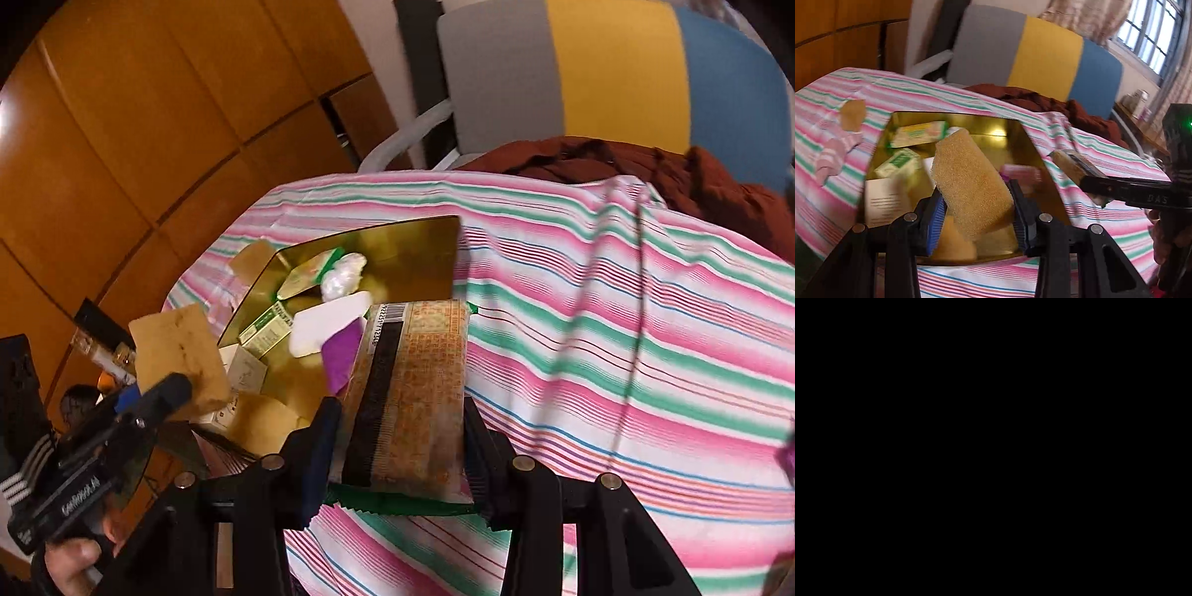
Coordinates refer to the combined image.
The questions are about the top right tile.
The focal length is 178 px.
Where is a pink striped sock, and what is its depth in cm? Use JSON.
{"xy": [834, 154], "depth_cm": 21.8}
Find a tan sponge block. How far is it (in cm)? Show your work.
Location: (972, 180)
Opposite edges: (944, 199), (995, 169)
Apparent span = sqrt((995 - 944)^2 + (199 - 169)^2) = 59 px
True span ≈ 3.3 cm
Depth = focal length * true span / apparent span = 178 * 3.3 / 59 = 10.0 cm
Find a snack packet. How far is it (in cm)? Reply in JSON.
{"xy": [1077, 165], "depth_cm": 18.9}
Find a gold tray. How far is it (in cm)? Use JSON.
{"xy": [1051, 194], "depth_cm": 25.2}
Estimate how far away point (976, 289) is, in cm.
15.3
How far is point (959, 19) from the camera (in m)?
0.95
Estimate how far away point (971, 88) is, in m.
0.80
